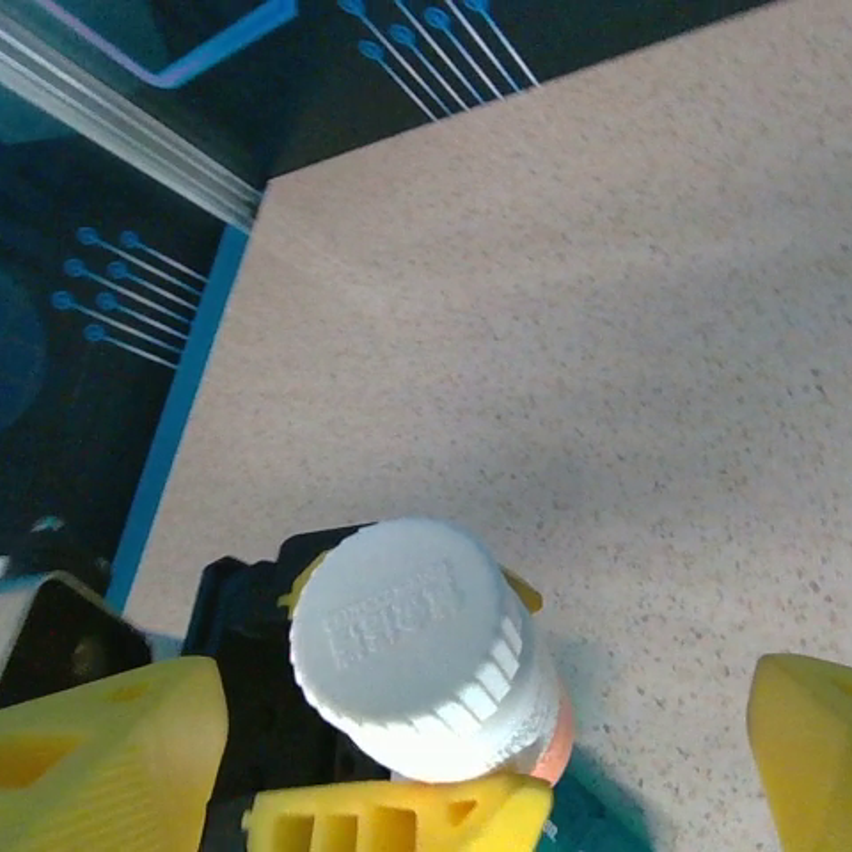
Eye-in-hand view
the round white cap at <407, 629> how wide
Probably around 43 millimetres.

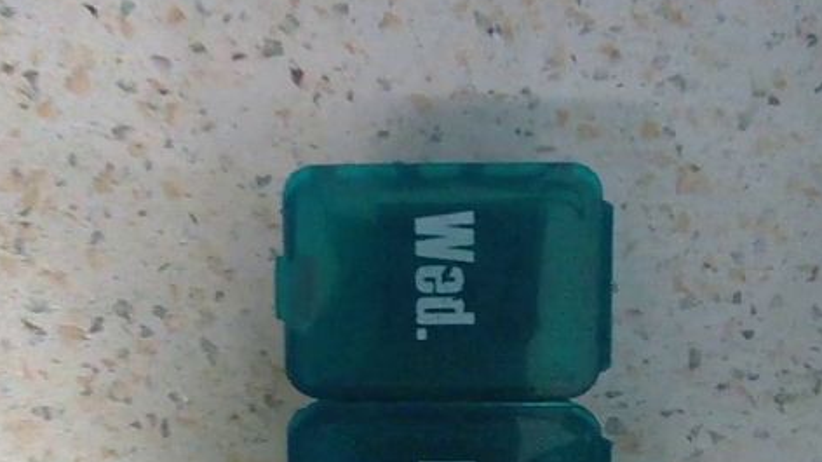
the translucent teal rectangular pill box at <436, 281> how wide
Probably around 29 millimetres.

